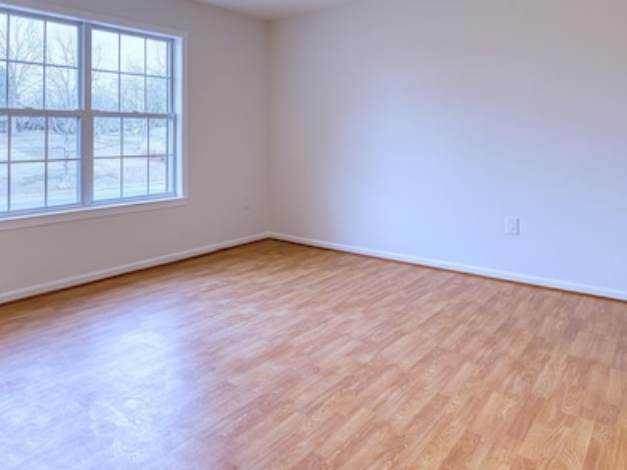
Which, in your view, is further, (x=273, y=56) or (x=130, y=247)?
(x=273, y=56)

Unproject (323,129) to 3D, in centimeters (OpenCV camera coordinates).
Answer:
(9, -114, 558)

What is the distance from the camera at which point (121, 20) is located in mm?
4170

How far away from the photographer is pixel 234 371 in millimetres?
2679

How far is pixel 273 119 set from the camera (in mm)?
5946

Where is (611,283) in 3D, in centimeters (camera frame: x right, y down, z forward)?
(224, 36, 423)

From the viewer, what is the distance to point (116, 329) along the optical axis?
317cm

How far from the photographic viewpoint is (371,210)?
17.6 ft

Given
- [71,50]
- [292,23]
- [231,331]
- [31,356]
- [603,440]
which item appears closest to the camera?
[603,440]

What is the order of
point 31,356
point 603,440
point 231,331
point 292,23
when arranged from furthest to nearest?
point 292,23 → point 231,331 → point 31,356 → point 603,440

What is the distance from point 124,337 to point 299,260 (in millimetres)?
2371

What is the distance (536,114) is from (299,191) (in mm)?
2519

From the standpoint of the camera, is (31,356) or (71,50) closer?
(31,356)

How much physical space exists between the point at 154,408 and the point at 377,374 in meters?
1.13

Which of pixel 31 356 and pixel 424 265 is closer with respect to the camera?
pixel 31 356

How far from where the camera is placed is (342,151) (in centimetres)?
547

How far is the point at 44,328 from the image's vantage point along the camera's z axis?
3146 millimetres

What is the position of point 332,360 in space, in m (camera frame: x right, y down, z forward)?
(0.09, 0.68, 2.88)

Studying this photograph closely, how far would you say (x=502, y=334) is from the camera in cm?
340

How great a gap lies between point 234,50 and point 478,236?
10.1ft

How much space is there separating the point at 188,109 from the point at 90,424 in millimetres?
3435

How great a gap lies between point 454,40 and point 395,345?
291 centimetres

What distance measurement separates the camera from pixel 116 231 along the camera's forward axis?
14.3 feet
